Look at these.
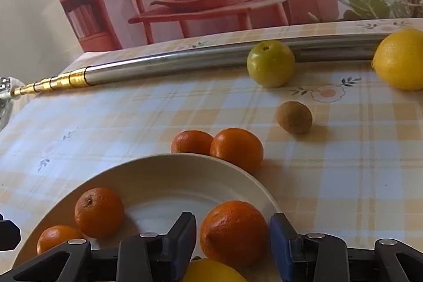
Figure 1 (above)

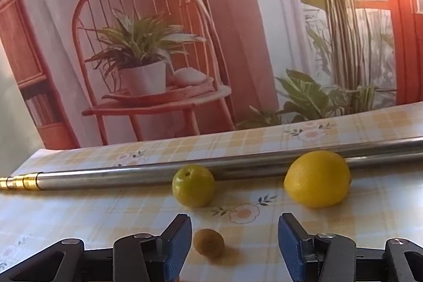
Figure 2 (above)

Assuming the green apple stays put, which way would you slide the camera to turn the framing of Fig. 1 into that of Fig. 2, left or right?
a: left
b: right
b
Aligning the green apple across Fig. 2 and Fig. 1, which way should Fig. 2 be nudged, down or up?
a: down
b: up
b
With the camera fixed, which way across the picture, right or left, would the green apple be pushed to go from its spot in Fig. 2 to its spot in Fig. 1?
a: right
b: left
a
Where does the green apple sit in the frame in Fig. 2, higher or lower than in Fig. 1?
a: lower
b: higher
a
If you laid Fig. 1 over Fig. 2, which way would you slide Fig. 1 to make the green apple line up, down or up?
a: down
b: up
a
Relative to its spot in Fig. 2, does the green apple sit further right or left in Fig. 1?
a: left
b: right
b
